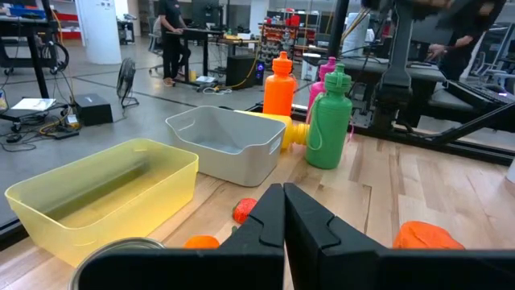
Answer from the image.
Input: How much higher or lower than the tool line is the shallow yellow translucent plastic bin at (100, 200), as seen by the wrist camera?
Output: 138 mm down
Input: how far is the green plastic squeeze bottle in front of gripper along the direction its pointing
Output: approx. 365 mm
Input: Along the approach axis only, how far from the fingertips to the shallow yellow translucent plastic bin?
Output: approx. 217 mm
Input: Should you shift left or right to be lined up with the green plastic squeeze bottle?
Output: right
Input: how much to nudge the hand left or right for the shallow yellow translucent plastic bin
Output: 233 mm left
